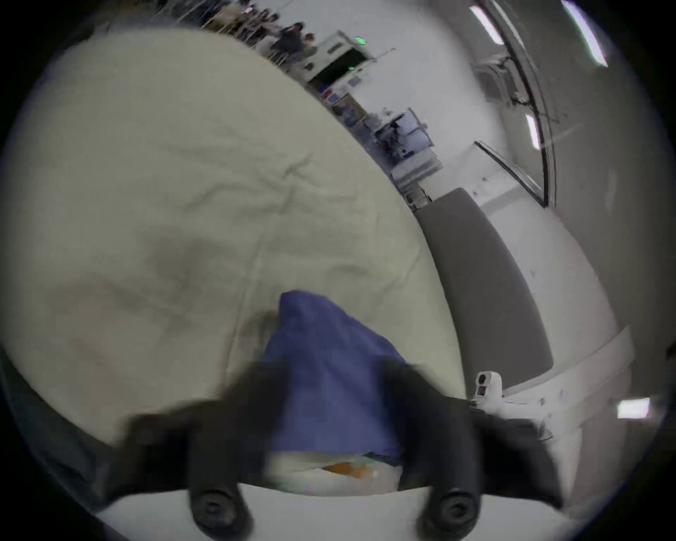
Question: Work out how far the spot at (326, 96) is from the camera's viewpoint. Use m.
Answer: Along the camera's viewing axis, the spot at (326, 96) is 4.70m out.

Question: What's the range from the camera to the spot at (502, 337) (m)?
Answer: The spot at (502, 337) appears at a camera distance of 0.77m.

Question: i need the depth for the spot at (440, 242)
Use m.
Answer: The spot at (440, 242) sits 1.32m from the camera.

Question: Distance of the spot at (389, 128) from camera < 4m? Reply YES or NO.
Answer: NO

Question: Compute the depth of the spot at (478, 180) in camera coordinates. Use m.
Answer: The estimated depth of the spot at (478, 180) from the camera is 6.79m.

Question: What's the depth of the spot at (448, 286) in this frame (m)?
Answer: Judging by eye, the spot at (448, 286) is 1.14m from the camera.

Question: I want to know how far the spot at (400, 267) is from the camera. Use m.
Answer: Seen from the camera, the spot at (400, 267) lies at a depth of 0.57m.

